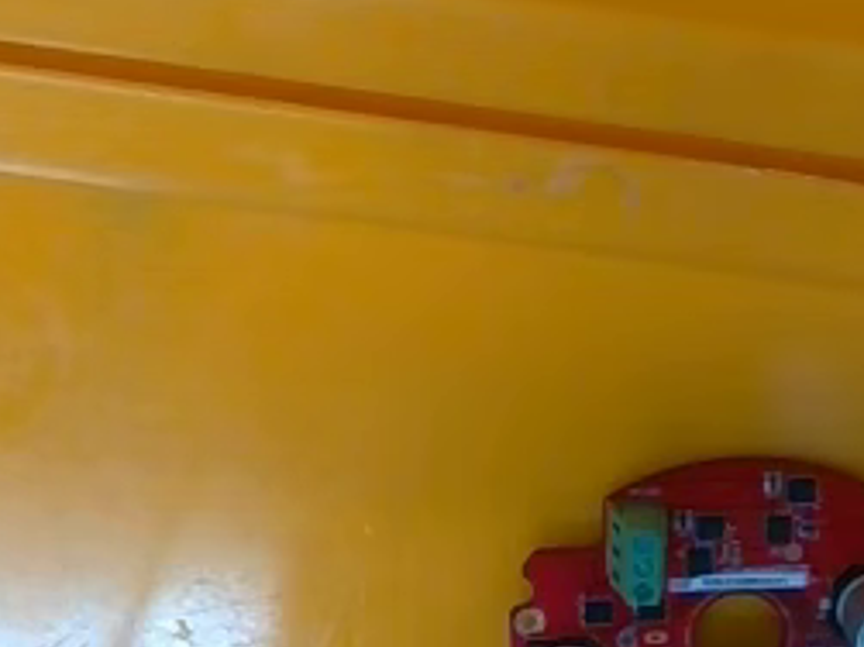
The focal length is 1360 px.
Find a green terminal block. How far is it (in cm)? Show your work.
Position in the image: (635, 545)
Opposite edges: (636, 500), (636, 610)
Span in pixels = 610 - 500 = 110 px
True span ~ 2.2 cm
Distance = focal length * true span / span in pixels = 1360 * 2.2 / 110 = 27.2 cm
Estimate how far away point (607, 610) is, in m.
0.269
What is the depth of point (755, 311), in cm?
25.6
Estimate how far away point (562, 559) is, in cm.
26.7
